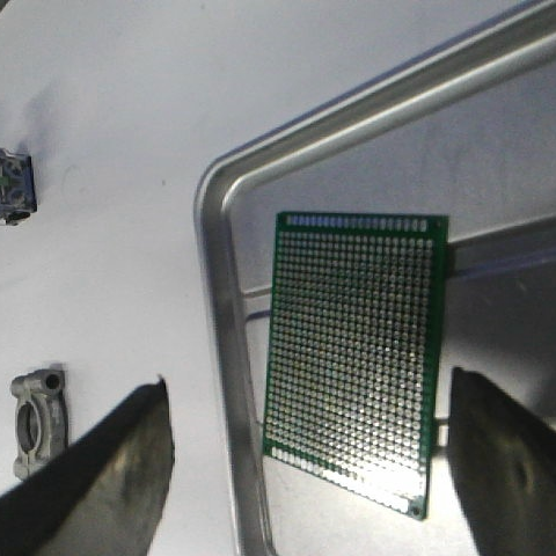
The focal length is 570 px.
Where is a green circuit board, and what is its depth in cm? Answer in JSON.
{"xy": [359, 278], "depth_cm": 16.2}
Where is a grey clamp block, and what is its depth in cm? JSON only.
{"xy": [39, 408], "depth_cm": 28.0}
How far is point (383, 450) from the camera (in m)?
0.157
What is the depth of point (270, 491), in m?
0.187
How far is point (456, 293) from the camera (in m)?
0.144
